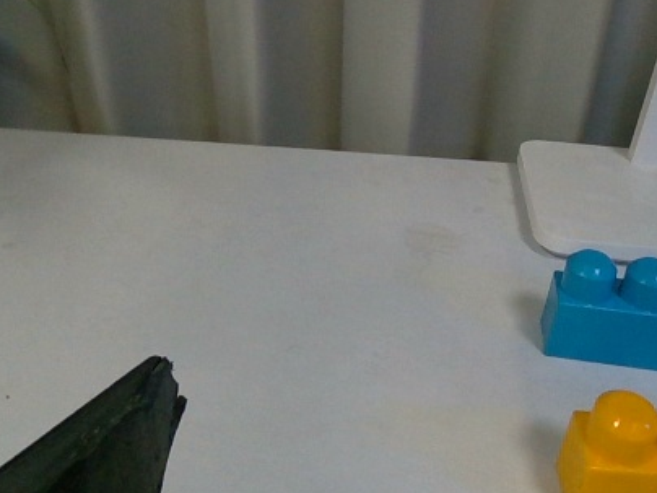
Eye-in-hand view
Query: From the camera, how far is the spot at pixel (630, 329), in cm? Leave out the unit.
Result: 34.1
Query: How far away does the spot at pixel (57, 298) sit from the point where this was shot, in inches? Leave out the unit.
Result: 16.2
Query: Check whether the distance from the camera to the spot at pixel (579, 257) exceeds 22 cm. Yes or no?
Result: Yes
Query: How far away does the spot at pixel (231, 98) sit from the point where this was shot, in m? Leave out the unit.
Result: 0.634
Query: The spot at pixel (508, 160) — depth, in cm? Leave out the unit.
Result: 65.1
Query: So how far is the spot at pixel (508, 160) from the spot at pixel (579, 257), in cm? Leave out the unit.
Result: 32.3
